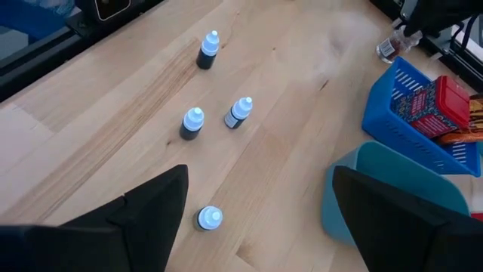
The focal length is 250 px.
Q: Does the red cereal carton located at column 433, row 108 fall inside the left half of the frame?
A: No
Q: Suppose you trimmed away the left half of the picture. Would most of the red cereal carton located at column 433, row 108 remain?
A: Yes
Q: Suppose the blue basket located at column 451, row 159 gets flicked horizontally so it leaves the picture as soon as possible. Does it go left or right?
A: Right
